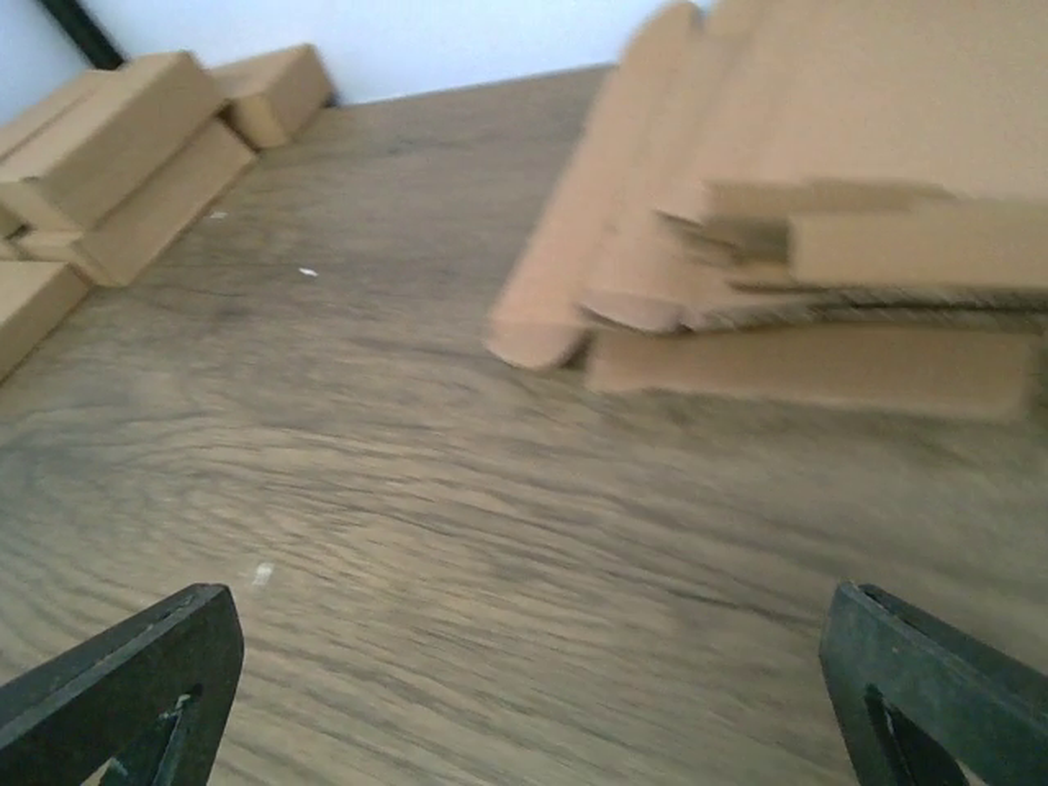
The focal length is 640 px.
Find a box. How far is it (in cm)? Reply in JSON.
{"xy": [118, 249], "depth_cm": 53.1}
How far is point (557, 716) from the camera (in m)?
0.218
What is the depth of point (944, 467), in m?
0.225
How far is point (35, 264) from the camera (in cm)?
55.1
